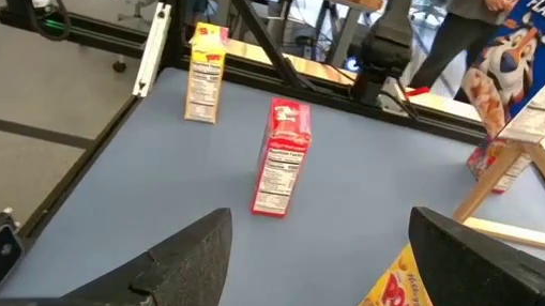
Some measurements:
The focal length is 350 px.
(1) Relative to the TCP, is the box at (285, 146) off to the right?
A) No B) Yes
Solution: A) No
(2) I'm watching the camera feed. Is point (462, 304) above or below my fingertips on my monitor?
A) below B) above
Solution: A) below
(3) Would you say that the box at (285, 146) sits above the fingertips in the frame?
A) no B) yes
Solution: B) yes
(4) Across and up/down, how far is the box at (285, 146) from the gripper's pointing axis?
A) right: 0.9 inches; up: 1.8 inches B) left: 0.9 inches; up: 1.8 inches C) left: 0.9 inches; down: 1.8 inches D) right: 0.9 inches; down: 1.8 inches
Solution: C) left: 0.9 inches; down: 1.8 inches
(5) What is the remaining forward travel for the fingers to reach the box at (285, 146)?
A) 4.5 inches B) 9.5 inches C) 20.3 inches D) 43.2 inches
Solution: B) 9.5 inches
